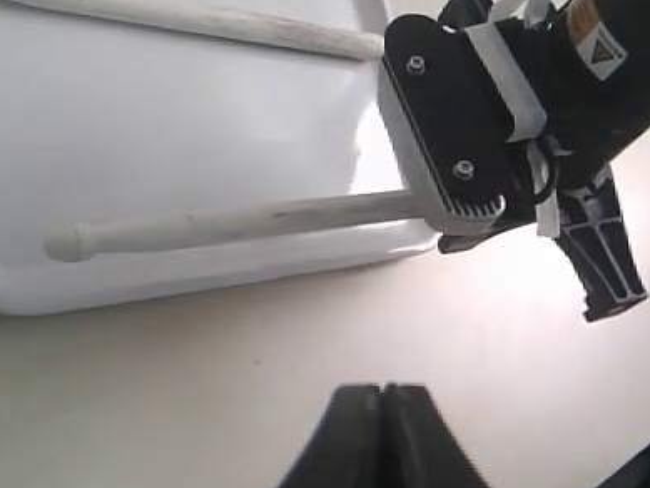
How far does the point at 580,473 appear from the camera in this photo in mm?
472

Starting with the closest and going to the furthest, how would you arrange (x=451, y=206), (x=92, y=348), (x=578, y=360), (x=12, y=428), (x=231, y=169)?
(x=451, y=206) < (x=12, y=428) < (x=92, y=348) < (x=231, y=169) < (x=578, y=360)

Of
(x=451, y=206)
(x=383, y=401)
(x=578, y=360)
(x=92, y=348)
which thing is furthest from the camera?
(x=578, y=360)

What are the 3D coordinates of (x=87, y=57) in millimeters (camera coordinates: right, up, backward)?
(-102, 81, -363)

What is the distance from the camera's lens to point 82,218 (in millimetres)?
340

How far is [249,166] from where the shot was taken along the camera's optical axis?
1.296 feet

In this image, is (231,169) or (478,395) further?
(478,395)

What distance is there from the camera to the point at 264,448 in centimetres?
35.9

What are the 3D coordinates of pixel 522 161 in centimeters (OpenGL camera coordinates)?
(6.7, 2.8, -27.6)

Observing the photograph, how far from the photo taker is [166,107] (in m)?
0.379

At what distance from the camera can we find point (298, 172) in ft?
1.349

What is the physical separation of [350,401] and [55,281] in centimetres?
24.1

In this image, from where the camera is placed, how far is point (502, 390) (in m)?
0.454

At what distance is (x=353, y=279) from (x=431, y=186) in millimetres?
164

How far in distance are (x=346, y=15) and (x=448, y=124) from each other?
224 mm

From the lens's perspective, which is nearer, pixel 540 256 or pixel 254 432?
pixel 254 432

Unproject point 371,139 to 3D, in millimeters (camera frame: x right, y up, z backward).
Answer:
(26, 57, -449)

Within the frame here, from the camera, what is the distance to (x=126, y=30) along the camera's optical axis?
0.378 m

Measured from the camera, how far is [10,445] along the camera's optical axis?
303 mm

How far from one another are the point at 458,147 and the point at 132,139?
0.164 m

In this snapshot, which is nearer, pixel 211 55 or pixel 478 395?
pixel 211 55

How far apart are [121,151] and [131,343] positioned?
8.3 cm
